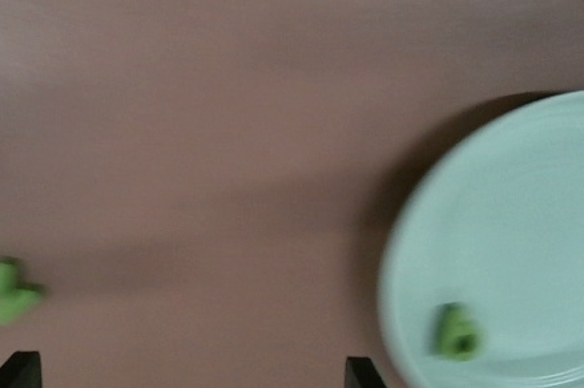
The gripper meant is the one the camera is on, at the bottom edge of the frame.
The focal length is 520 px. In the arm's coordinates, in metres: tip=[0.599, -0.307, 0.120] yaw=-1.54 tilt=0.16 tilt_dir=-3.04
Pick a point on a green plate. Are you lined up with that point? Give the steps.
Green plate: at (522, 233)
Spot straight below the gripper: (204, 244)
Offset right in the picture ≈ 0.171 m
Offset up in the picture ≈ 0.005 m
Picture right, in the arm's axes = (cos(yaw), sin(yaw)) = (cos(-1.54), sin(-1.54)) = (0.031, -1.000)
Picture up, in the arm's axes = (-sin(yaw), cos(yaw)) = (1.000, 0.031)
Move = offset right × picture right + offset up × picture up = 0.171 × (0.031, -1.000) + 0.005 × (1.000, 0.031) = (0.010, -0.171) m
Target = tip + move = (0.599, -0.307) + (0.010, -0.171) = (0.609, -0.478) m
Distance to move = √(0.010² + (-0.171)²) = 0.171 m
Lined up (within 0.02 m)? 0.171 ≥ 0.02, so no
